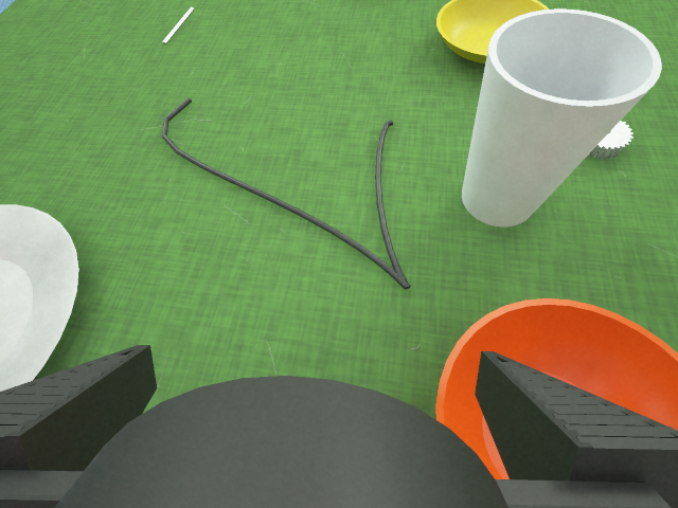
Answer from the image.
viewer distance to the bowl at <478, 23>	12.6 inches
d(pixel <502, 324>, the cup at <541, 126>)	3.5 inches
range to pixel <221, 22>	14.3 inches
